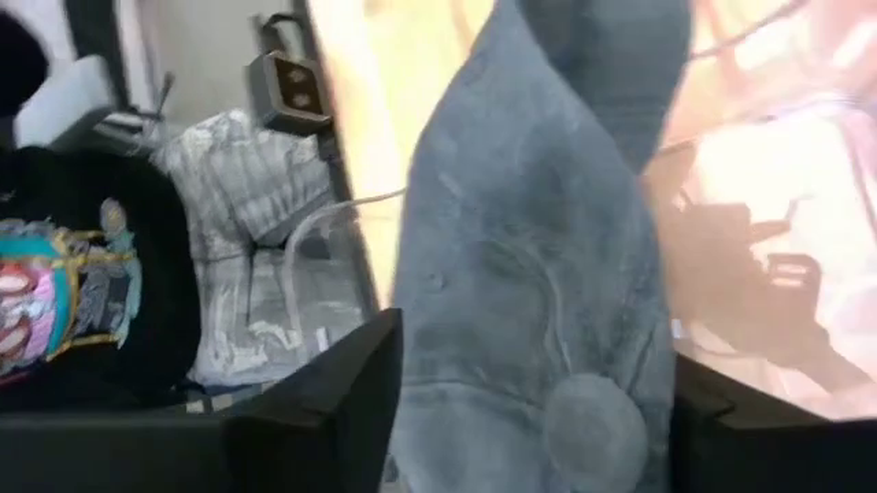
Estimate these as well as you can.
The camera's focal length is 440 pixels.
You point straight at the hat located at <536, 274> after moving 0.010 m to the right and 0.017 m up.
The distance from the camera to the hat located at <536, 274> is 0.095 m.
